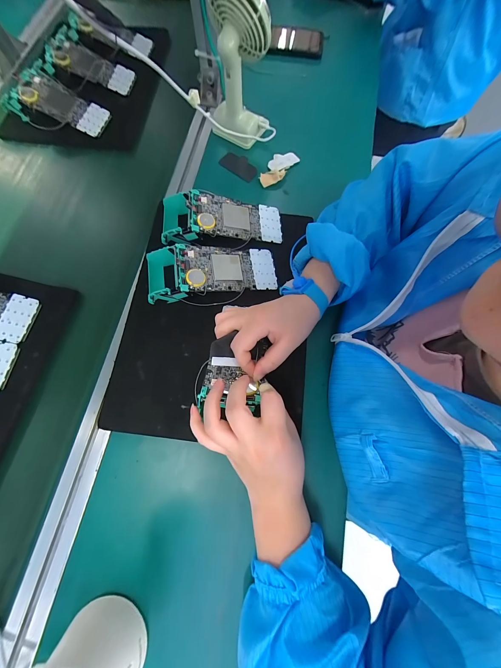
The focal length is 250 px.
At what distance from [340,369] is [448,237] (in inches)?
6.51

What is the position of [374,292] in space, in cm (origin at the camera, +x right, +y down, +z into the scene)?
(16.1, -5.3, 32.2)

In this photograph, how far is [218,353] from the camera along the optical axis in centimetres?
26.8

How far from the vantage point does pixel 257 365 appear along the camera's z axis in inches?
10.71

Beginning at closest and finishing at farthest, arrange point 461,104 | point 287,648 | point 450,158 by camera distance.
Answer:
point 287,648, point 450,158, point 461,104

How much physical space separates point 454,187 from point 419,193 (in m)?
0.031

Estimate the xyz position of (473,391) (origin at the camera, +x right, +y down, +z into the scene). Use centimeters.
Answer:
(19.5, 5.0, 21.7)

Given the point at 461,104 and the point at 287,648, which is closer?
the point at 287,648

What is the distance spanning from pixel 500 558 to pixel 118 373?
0.358 metres

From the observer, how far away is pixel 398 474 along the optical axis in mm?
201

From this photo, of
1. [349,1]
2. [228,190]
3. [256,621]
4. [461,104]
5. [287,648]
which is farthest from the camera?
[461,104]

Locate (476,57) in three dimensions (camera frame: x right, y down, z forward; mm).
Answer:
(494, -602, 541)

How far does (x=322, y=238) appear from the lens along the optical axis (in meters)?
0.297

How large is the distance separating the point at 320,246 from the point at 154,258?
22.4 cm

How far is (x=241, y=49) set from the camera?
342 mm

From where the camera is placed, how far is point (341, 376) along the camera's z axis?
11.37 inches

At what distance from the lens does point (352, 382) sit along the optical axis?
10.87 inches

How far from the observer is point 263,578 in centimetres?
22.6

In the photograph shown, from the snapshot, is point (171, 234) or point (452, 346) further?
point (171, 234)

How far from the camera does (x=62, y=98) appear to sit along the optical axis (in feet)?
1.391

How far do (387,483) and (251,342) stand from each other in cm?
16.9

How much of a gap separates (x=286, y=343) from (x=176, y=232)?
0.220 meters
